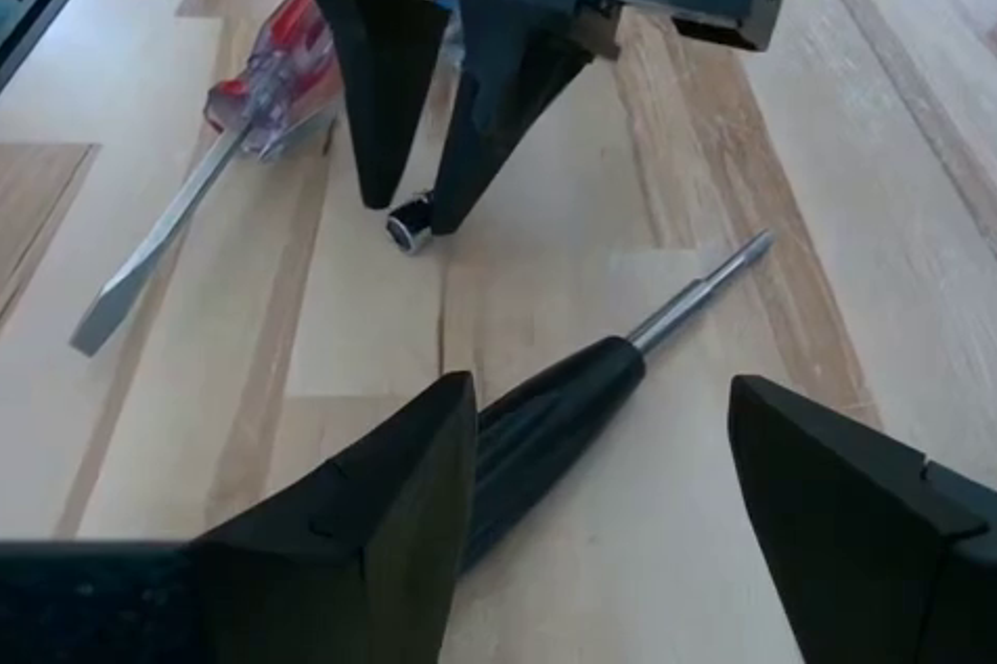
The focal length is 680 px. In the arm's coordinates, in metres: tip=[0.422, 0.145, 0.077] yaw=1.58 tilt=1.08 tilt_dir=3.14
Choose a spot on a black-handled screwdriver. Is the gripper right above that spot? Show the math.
Black-handled screwdriver: at (541, 424)
Where the gripper would land: (575, 575)
Error right in the picture ~ -0.009 m
Error up in the picture ~ 0.030 m
Picture right, in the arm's axes = (cos(yaw), sin(yaw)) = (cos(1.58), sin(1.58)) = (-0.009, 1.000)
Picture up, in the arm's axes = (-sin(yaw), cos(yaw)) = (-1.000, -0.009)
Move = error right * picture right + error up * picture up = -0.009 * (-0.009, 1.000) + 0.030 * (-1.000, -0.009) = (-0.030, -0.009) m
New position = tip + move = (0.422, 0.145) + (-0.030, -0.009) = (0.392, 0.136) m
Length of the move = sqrt((-0.030)**2 + (-0.009)**2) = 0.031 m
Lined up (within 0.02 m)? 0.031 >= 0.02, so no
